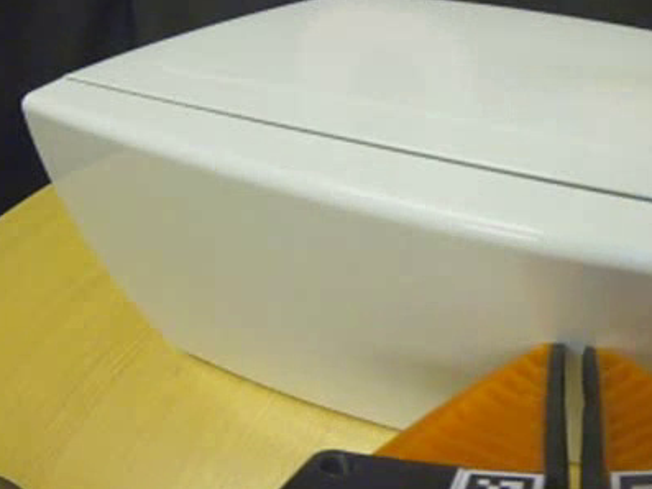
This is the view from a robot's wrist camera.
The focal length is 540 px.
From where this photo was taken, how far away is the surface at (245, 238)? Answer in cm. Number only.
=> 16.0
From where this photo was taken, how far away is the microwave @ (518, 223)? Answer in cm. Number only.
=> 10.8
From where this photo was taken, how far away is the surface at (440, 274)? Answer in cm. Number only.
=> 12.8
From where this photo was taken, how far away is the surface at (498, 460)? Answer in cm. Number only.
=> 9.0
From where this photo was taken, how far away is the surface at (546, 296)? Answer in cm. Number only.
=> 11.7
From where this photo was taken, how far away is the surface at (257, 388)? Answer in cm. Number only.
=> 29.9
